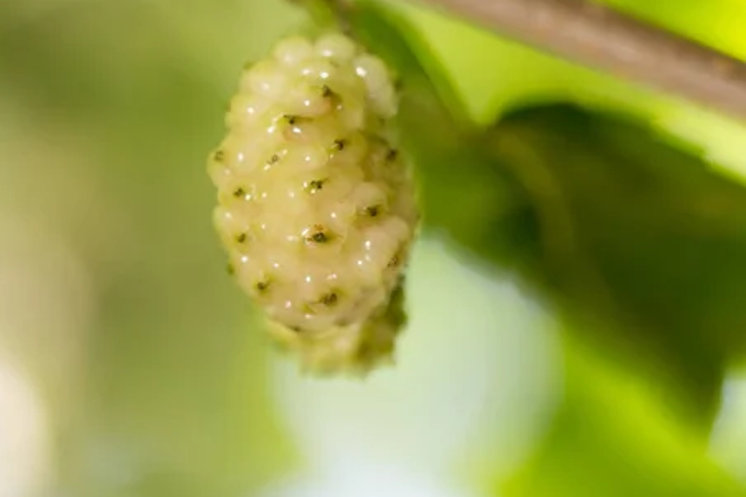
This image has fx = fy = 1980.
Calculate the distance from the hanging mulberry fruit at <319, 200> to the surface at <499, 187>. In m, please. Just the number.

0.044

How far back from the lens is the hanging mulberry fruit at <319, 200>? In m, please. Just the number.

0.129

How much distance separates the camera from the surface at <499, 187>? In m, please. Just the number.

0.171

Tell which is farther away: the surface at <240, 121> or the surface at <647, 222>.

surface at <647, 222>

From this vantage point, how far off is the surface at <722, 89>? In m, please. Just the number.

0.135

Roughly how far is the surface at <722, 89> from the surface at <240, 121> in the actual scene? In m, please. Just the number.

0.033

